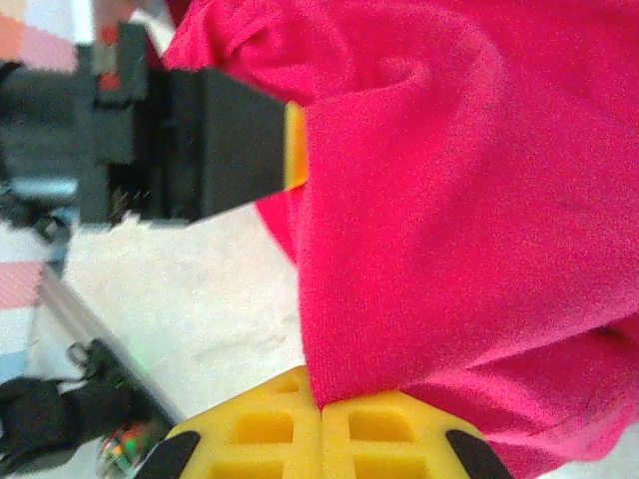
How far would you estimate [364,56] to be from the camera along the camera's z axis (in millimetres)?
277

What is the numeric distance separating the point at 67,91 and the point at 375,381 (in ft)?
0.492

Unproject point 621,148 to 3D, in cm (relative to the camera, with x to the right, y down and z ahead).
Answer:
(14.2, -4.3, 18.0)

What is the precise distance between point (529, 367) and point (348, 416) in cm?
14.2

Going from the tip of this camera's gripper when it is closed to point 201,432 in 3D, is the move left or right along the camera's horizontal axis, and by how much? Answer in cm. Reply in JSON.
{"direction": "left", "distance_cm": 2.0}

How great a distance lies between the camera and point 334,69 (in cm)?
28.7

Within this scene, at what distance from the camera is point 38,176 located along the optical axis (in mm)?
144

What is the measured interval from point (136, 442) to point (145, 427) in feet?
0.098

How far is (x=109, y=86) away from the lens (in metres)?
0.126

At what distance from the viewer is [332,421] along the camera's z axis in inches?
2.58

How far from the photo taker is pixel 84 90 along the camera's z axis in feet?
0.400

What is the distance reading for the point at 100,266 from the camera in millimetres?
529

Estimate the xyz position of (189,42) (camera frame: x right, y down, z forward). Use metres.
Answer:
(-0.121, -0.191, 0.374)

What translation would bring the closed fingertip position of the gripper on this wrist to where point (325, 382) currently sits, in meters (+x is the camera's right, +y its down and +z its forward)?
(0.001, -0.007, -0.015)

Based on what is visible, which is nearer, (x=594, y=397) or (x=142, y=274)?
(x=594, y=397)

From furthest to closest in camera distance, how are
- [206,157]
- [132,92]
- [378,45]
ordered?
1. [378,45]
2. [206,157]
3. [132,92]

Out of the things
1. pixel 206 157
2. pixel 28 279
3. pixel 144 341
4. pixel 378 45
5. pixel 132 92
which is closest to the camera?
pixel 132 92

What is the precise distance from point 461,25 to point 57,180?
0.764 ft

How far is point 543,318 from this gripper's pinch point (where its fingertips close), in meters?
0.079

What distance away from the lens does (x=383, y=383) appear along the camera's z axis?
80 millimetres

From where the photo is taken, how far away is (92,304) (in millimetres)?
540

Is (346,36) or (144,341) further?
(144,341)

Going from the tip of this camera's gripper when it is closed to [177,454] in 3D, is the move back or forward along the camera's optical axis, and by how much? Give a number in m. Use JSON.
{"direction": "back", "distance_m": 0.035}

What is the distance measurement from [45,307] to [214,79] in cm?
65.3

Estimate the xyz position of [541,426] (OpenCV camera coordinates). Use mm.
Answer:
(100, 82, 171)

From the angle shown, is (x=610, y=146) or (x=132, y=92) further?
(x=610, y=146)

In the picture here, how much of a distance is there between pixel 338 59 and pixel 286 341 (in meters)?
0.229
